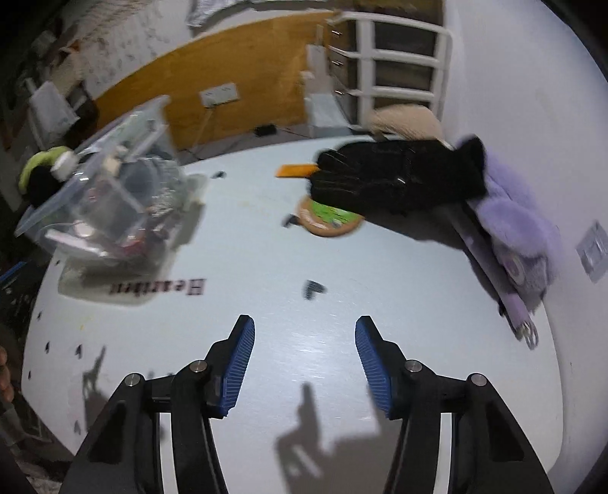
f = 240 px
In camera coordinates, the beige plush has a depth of 13.4 inches.
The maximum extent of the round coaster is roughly 3.3 inches.
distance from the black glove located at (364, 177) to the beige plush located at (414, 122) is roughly 7.1 inches
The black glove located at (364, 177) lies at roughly 12.1 inches from the camera.
